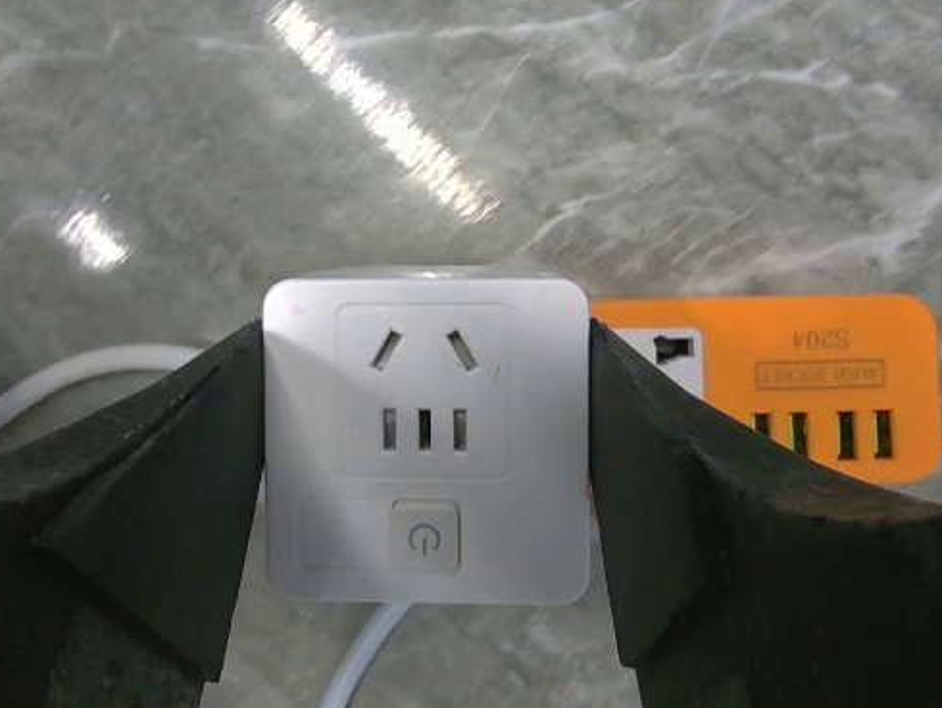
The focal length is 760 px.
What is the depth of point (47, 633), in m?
0.069
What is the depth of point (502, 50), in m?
0.229
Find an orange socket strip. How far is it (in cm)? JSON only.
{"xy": [829, 374], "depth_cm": 19.4}
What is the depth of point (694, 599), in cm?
7.5
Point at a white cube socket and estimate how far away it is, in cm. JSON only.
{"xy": [427, 387], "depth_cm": 13.3}
